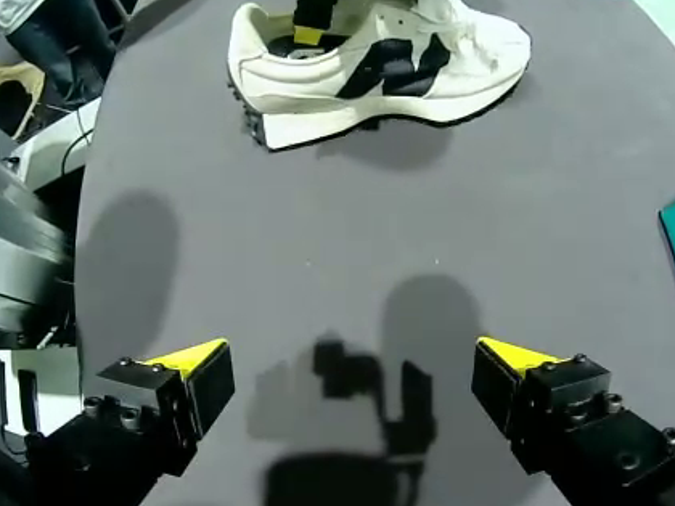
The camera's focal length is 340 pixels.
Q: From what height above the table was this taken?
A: 25.4 centimetres
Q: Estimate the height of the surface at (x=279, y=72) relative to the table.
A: 8.0 centimetres
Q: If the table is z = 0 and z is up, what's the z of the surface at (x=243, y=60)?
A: 9.1 centimetres
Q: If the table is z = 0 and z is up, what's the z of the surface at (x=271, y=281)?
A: 0.0 centimetres
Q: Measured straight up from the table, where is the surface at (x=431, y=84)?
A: 4.3 centimetres
